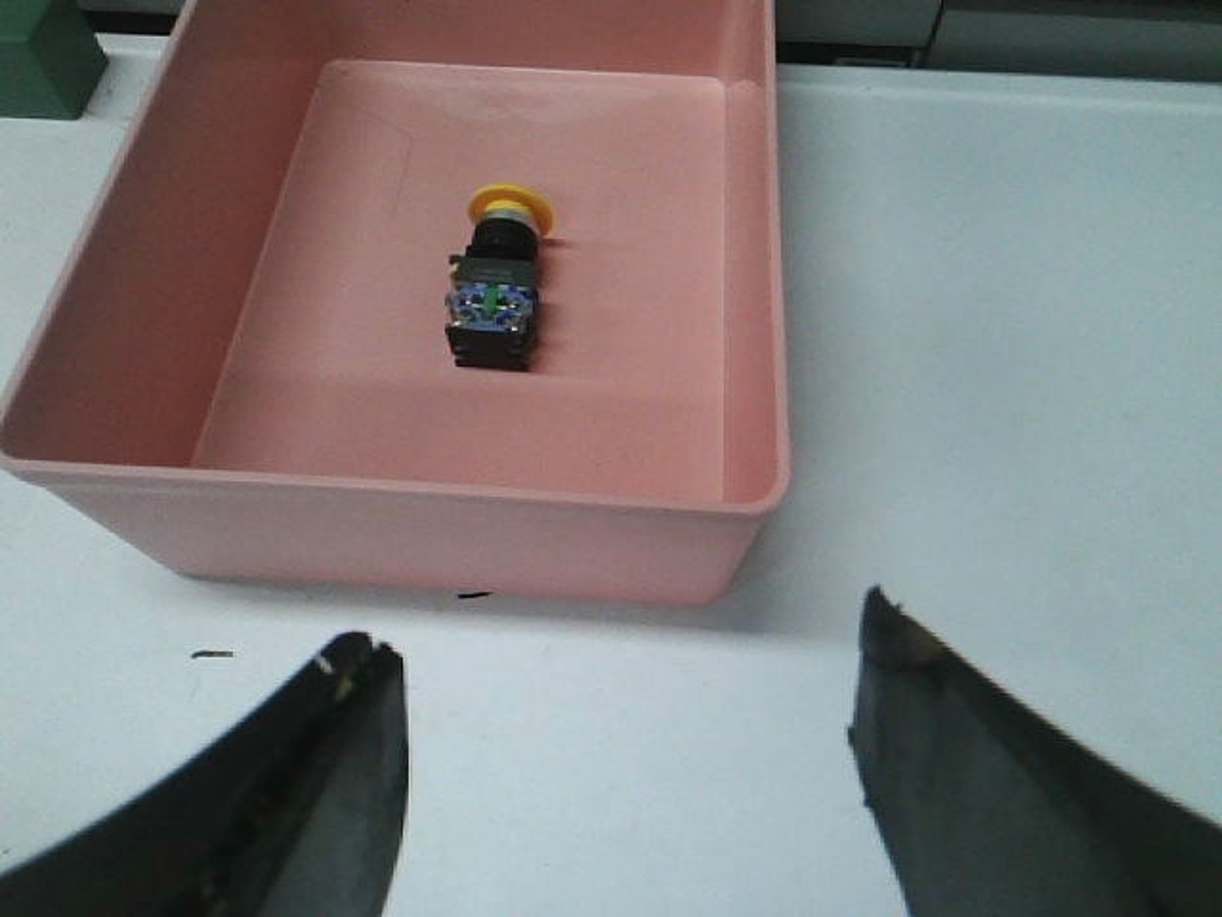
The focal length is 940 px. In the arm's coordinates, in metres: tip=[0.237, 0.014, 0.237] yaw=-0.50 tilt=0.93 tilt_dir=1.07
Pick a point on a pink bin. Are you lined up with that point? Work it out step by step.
Pink bin: pixel (239, 390)
Where the gripper would land if lowered vertically: (633, 915)
Gap right in the picture ≈ -0.161 m
Gap up in the picture ≈ 0.199 m
Picture right, in the arm's axes = (cos(yaw), sin(yaw)) = (cos(-0.50), sin(-0.50)) = (0.878, -0.479)
Picture up, in the arm's axes = (-sin(yaw), cos(yaw)) = (0.479, 0.878)
Move = gap right * picture right + gap up * picture up = -0.161 * (0.878, -0.479) + 0.199 * (0.479, 0.878) = (-0.046, 0.252) m
Target = tip + move = (0.237, 0.014) + (-0.046, 0.252) = (0.191, 0.266) m
Length of the move = sqrt((-0.046)^2 + 0.252^2) = 0.256 m
Lined up (within 0.02 m)? 0.256 >= 0.02, so no
